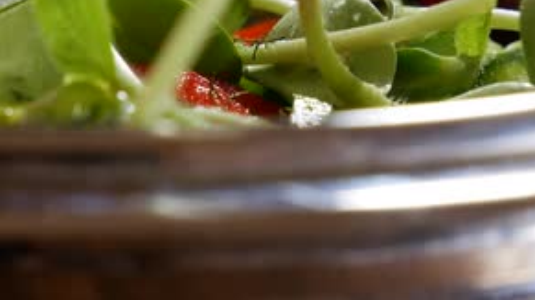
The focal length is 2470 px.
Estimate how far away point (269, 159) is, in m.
0.242
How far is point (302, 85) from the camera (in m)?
0.331
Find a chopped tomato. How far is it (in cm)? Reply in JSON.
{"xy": [223, 96], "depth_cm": 32.9}
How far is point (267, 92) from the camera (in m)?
0.339
